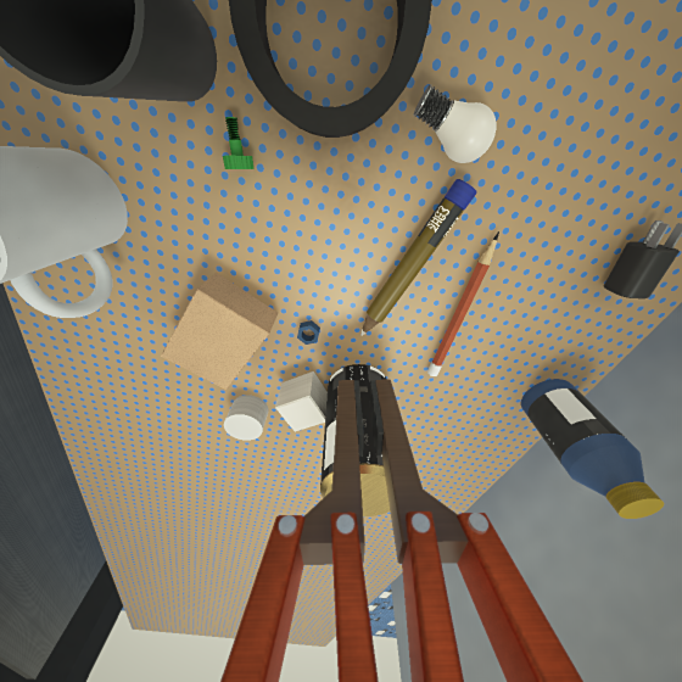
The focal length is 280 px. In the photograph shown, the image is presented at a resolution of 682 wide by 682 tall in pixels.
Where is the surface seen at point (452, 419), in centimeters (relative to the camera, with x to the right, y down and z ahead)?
(13.3, 9.4, 33.9)

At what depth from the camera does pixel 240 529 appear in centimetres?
49.3

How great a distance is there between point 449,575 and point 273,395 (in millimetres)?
879

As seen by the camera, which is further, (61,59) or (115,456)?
(115,456)

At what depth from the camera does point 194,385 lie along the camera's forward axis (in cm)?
31.4

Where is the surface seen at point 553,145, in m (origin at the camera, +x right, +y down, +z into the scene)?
(0.145, -0.133, 0.193)

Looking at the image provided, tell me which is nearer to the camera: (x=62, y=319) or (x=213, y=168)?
(x=213, y=168)

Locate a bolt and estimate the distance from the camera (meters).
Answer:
(236, 149), 0.185 meters

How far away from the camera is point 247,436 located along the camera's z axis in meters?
0.32

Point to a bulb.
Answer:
(458, 124)

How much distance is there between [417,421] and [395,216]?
23.5cm

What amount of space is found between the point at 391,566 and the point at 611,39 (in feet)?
2.47

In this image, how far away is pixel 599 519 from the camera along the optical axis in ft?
1.63

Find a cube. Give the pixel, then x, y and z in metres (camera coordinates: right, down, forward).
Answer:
(302, 401), at (-0.037, 0.058, 0.271)

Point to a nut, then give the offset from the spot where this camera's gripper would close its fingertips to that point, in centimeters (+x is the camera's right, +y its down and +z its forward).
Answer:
[308, 337], offset (-4.2, -2.6, 14.4)

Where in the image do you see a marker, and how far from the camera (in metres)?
[419, 251], 0.216 metres

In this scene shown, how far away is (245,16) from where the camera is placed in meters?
0.15

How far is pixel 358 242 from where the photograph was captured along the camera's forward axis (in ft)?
0.75

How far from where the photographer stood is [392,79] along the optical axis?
0.16 m

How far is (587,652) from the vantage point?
46.7 cm

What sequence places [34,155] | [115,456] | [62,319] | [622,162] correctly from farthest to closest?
[115,456], [62,319], [622,162], [34,155]

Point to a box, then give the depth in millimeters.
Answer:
(219, 331), 231 millimeters

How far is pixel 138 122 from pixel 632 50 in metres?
0.31
